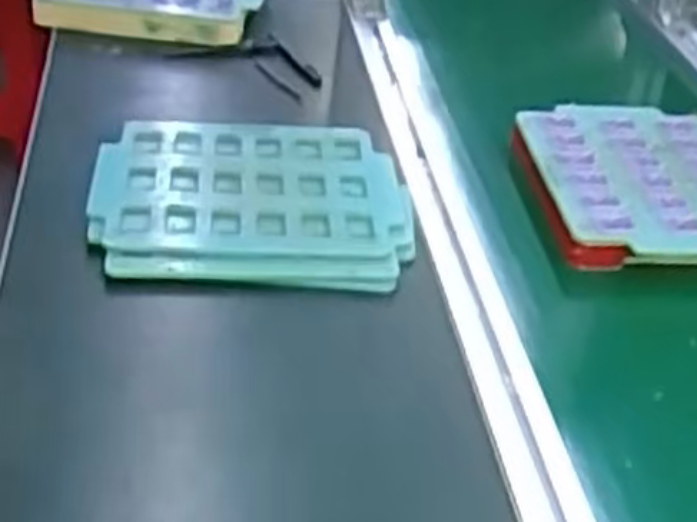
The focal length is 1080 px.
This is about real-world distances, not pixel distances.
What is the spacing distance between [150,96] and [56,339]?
0.296 metres

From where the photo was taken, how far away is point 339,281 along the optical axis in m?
0.734

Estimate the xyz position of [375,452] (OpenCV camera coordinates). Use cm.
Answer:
(1.5, 10.8, 61.3)

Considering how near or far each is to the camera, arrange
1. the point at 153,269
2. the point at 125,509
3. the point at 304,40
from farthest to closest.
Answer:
the point at 304,40, the point at 153,269, the point at 125,509

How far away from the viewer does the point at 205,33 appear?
1031 millimetres

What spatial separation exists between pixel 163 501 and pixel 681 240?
1.438 feet

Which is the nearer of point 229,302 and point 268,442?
point 268,442

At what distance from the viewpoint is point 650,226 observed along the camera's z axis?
2.621 ft

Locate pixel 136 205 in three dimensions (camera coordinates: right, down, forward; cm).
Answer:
(-15.1, -4.0, 77.2)

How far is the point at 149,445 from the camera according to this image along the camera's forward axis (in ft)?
1.963

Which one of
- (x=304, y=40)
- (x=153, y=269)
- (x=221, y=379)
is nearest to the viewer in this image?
(x=221, y=379)

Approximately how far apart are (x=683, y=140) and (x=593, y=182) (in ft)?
0.409

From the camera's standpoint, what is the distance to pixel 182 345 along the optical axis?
67.6 cm

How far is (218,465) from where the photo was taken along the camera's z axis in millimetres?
595

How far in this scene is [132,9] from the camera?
1.021 meters

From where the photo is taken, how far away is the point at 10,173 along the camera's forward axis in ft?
7.225

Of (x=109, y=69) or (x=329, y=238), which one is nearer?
(x=329, y=238)

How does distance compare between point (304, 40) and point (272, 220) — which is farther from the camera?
point (304, 40)

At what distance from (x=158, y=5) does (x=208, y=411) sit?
53.7cm

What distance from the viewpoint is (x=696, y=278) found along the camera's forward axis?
32.33 inches

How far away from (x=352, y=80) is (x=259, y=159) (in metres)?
0.195

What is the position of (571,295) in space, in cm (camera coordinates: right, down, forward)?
(17.3, 2.7, 83.8)

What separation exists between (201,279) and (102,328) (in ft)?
0.234
